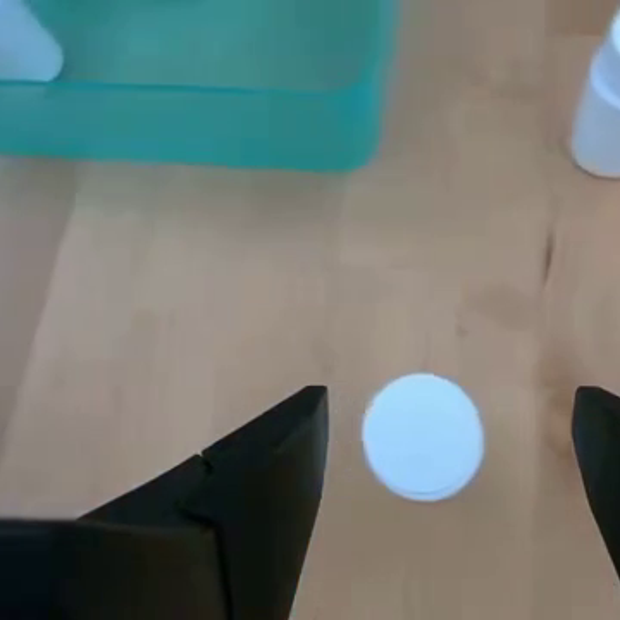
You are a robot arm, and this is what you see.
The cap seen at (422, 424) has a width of 3.6 centimeters.
